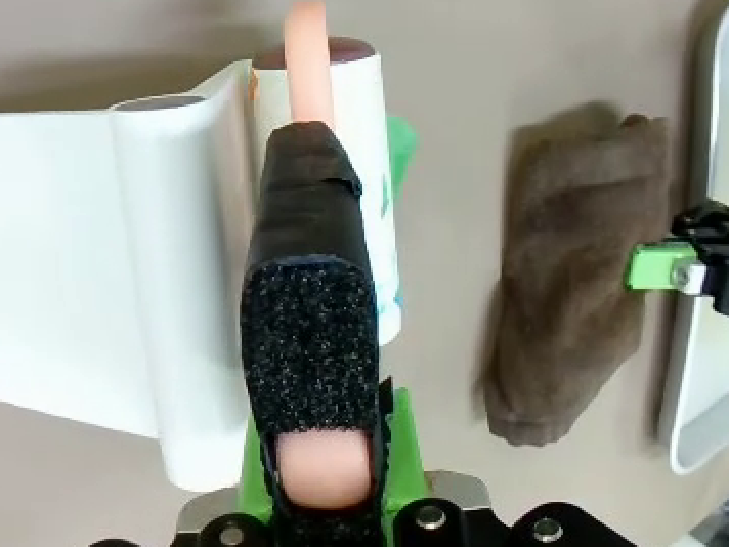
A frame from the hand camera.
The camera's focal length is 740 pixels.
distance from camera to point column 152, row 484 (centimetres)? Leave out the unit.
29.8
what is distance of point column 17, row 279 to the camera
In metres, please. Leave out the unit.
0.214
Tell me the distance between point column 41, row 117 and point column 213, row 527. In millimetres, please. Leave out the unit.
133
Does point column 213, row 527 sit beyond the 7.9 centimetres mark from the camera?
yes
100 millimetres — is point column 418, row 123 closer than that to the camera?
no
